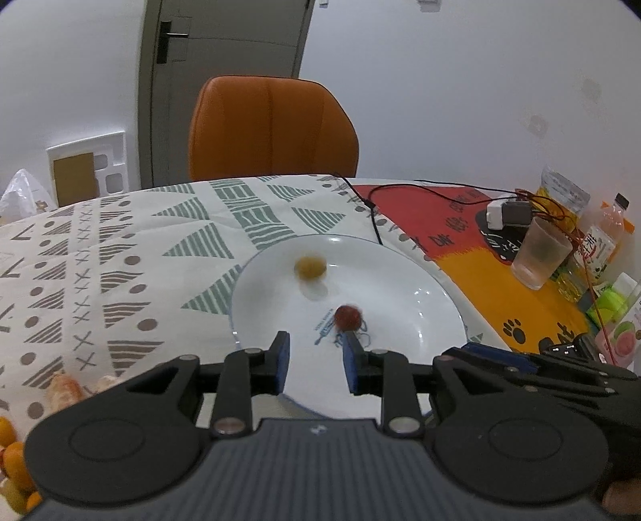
Prompt: How far is pixel column 100, row 355 from me, looking through this camera? Answer in a sentence.
Response: The camera is separated from pixel column 100, row 355 by 18.4 cm.

Prompt: between pixel column 340, row 328 and pixel column 85, row 111 which is further from camera
Answer in a sentence.
Response: In terms of distance to the camera, between pixel column 340, row 328 and pixel column 85, row 111 the larger belongs to pixel column 85, row 111.

Prompt: I'm trying to tell which is farther from the camera, pixel column 531, row 144 or pixel column 401, row 139. Answer in a sentence.
Response: Ranking pixel column 531, row 144 and pixel column 401, row 139 by depth, the farther comes out as pixel column 401, row 139.

Prompt: the depth at pixel column 349, row 305? Answer in a sentence.
Response: Along the camera's viewing axis, pixel column 349, row 305 is 26.7 cm out.

Prompt: Camera distance of pixel column 534, row 79? Answer in a sentence.
Response: Relative to the camera, pixel column 534, row 79 sits at a depth of 50.7 cm.

Prompt: Compute the norm of the vector from pixel column 340, row 328 to pixel column 531, row 144. Answer in a sentence.
Response: Going straight from pixel column 340, row 328 to pixel column 531, row 144 covers 73.8 cm.

Prompt: Q: distance between pixel column 534, row 79 and pixel column 85, row 111? Answer in a sentence.
Response: The 3D distance between pixel column 534, row 79 and pixel column 85, row 111 comes to 179.2 cm.

